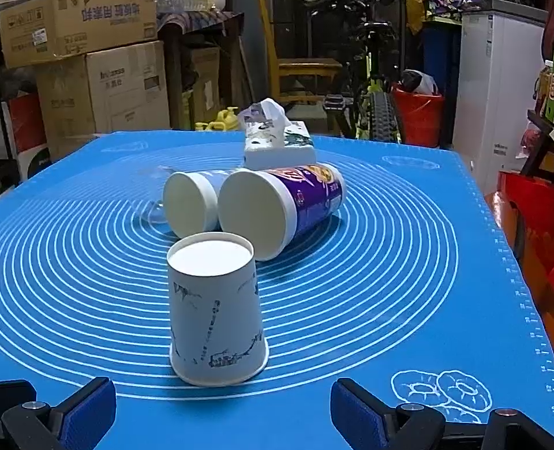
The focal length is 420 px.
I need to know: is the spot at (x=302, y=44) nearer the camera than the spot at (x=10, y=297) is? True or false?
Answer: False.
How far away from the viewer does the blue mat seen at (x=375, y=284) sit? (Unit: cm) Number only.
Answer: 35.8
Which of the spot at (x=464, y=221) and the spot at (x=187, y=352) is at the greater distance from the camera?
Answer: spot at (x=464, y=221)
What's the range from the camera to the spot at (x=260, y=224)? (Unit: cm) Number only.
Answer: 37.6
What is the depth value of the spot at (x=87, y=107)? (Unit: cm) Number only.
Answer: 115.9
